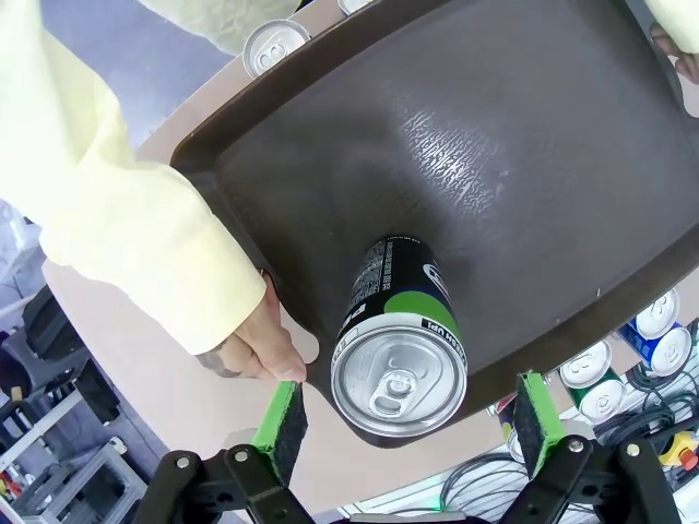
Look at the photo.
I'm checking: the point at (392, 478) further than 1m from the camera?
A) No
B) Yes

A

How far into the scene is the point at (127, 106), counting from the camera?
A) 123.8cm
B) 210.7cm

A

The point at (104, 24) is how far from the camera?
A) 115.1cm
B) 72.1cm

A

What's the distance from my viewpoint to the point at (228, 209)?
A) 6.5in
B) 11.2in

B

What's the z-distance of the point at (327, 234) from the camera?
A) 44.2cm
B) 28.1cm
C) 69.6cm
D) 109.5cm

B

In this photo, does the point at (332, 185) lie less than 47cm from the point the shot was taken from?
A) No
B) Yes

B

